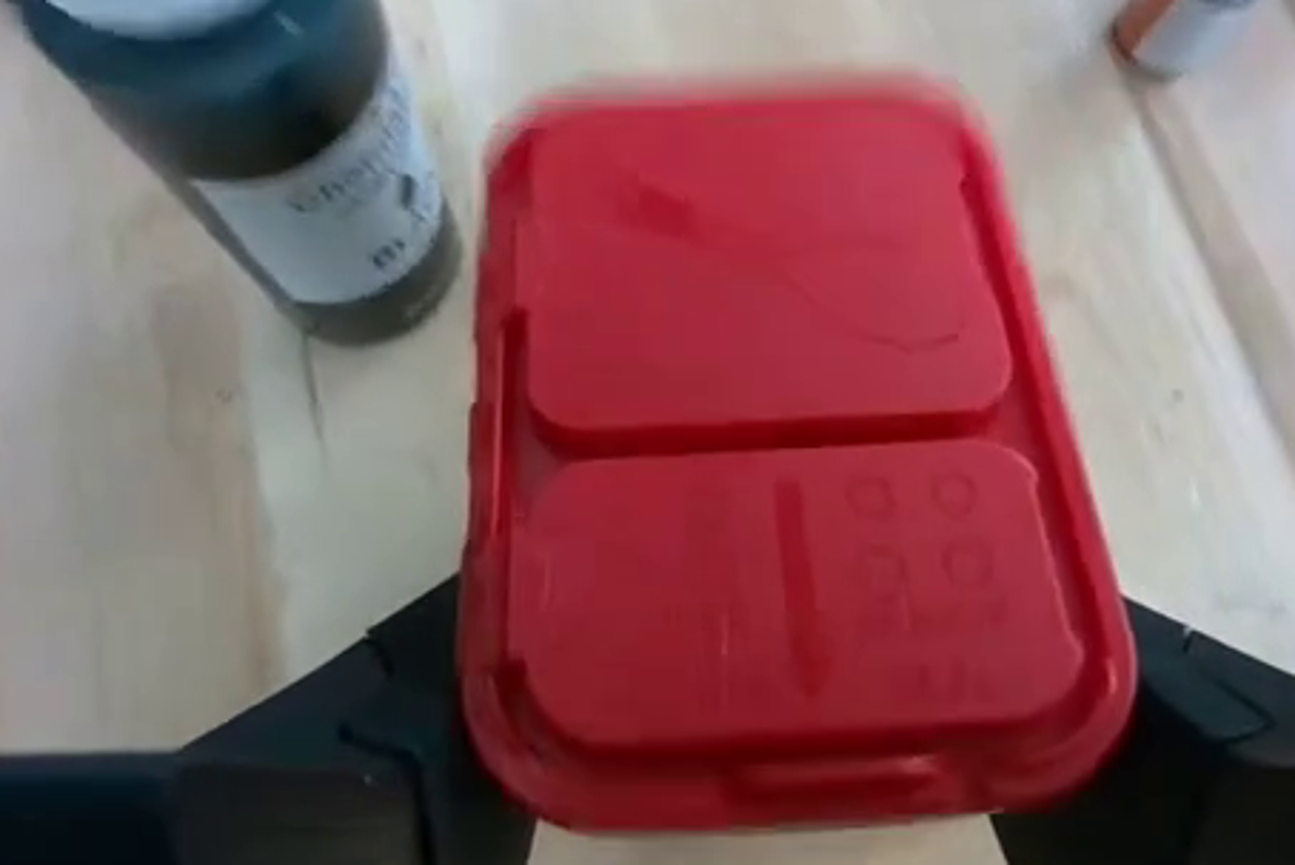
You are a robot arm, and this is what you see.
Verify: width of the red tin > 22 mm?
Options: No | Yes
Yes
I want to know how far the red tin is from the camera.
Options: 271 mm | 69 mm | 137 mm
69 mm
